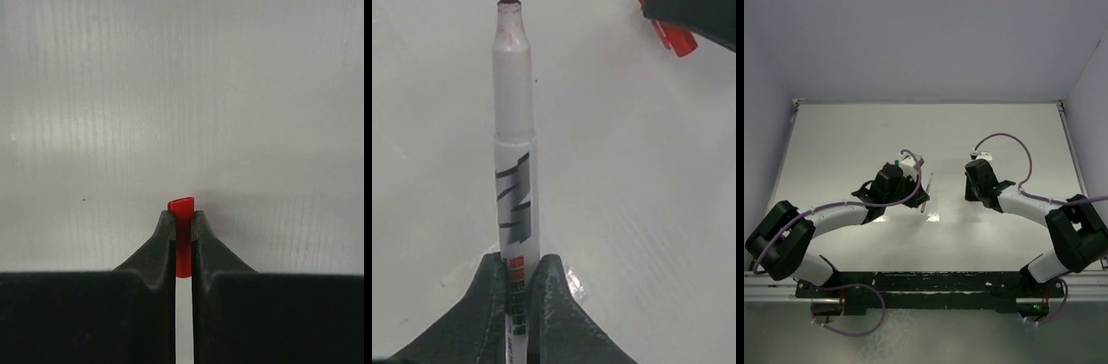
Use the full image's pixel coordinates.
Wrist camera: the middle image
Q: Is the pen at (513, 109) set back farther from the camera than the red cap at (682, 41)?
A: Nope.
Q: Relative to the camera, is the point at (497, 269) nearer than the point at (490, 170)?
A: Yep.
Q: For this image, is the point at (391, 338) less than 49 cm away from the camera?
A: Yep.
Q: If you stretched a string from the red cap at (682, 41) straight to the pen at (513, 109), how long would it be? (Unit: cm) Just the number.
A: 18
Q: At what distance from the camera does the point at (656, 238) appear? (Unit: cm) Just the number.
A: 26
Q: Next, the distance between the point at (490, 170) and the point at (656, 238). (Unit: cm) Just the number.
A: 9
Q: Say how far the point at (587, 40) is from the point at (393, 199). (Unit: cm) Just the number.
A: 12
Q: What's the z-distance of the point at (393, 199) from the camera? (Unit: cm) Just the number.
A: 21
